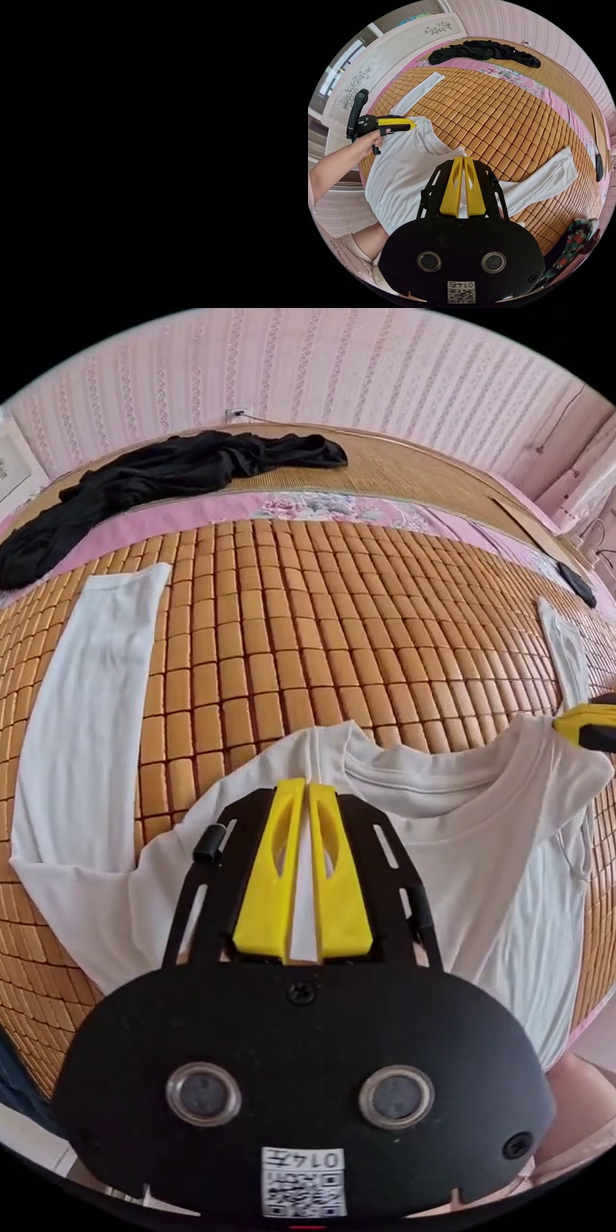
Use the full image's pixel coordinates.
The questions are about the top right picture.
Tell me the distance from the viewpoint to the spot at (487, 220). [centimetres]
4.7 centimetres
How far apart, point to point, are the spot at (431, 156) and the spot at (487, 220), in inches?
9.6 inches
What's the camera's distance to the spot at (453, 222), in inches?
1.8 inches
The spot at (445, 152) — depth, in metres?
0.255 metres
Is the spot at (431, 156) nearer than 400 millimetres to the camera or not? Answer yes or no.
Yes
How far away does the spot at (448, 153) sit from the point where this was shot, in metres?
0.249 metres
